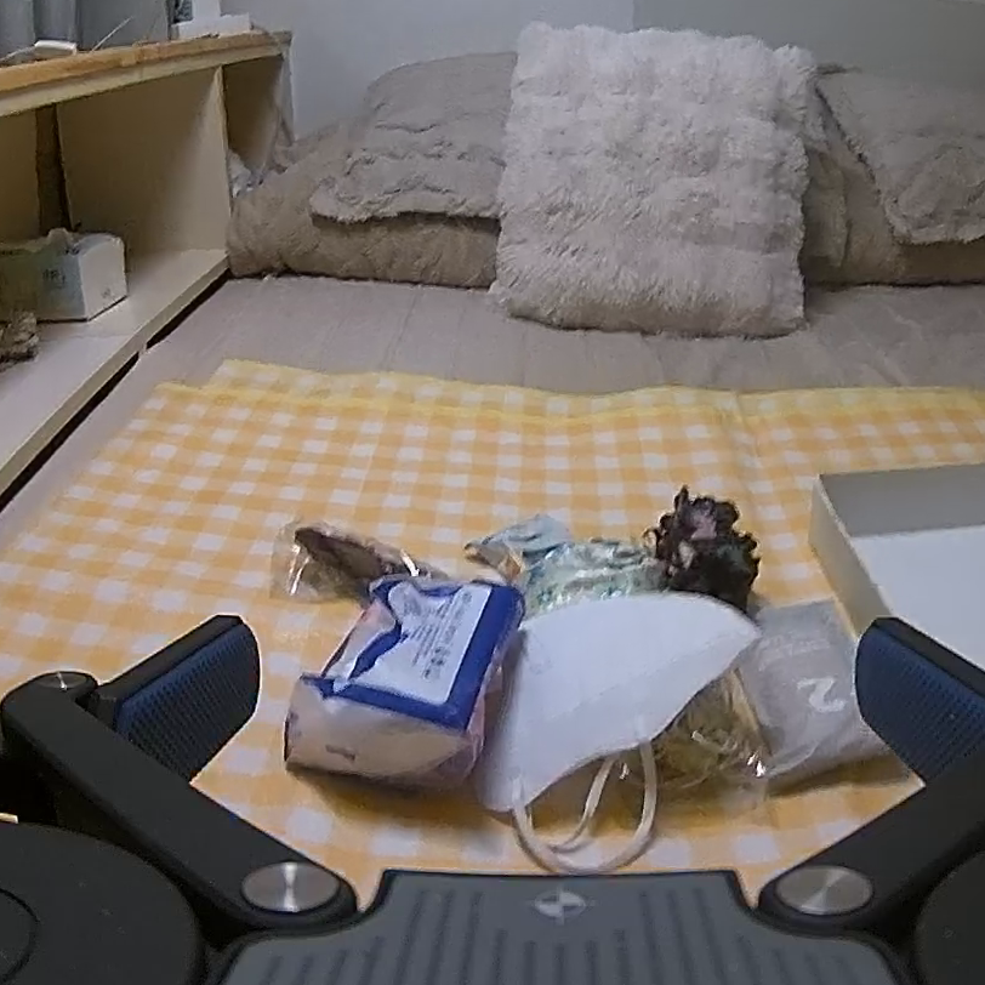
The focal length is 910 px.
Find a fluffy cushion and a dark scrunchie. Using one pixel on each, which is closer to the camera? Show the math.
Fluffy cushion: pixel (658, 177), depth ≈ 97.6 cm
Dark scrunchie: pixel (706, 561), depth ≈ 51.5 cm
Depths: 51.5 < 97.6
Closer to the camera: dark scrunchie
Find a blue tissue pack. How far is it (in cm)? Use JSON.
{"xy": [409, 676], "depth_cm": 37.5}
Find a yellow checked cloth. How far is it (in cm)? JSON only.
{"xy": [342, 463], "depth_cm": 68.9}
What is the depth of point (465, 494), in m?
0.67
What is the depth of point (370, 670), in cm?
37.8
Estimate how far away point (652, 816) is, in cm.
36.8
